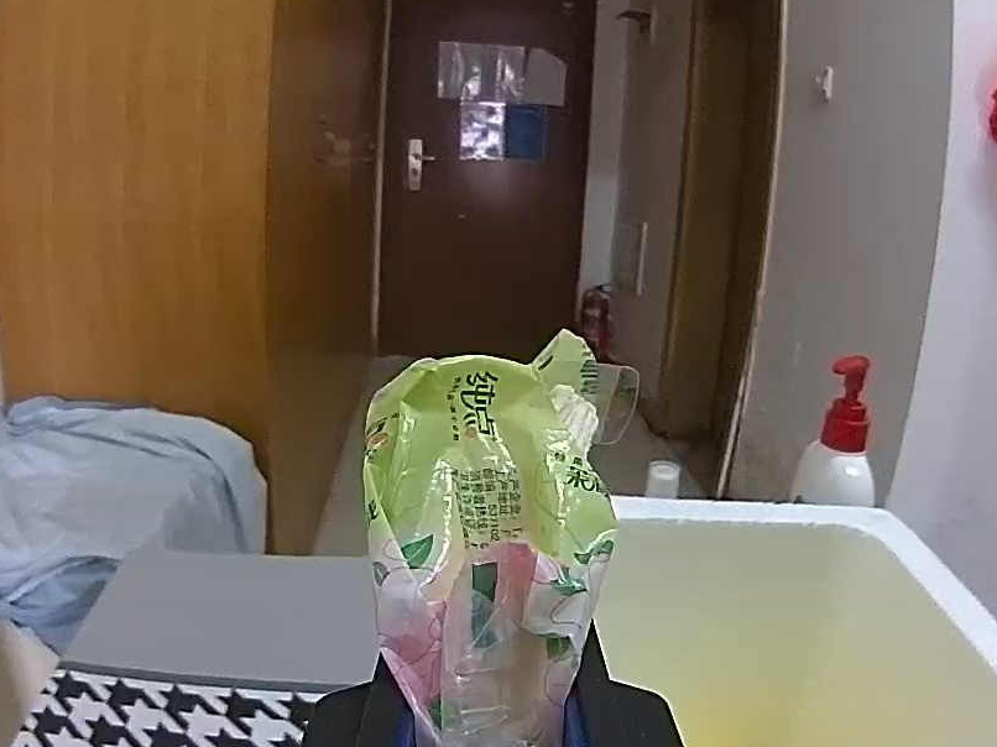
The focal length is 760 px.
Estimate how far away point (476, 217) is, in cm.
379.4
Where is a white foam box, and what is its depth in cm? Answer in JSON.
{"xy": [878, 659], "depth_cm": 25.3}
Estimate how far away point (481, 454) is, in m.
0.118
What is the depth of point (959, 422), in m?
1.402
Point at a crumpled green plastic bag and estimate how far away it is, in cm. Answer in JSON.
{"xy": [483, 548], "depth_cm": 10.6}
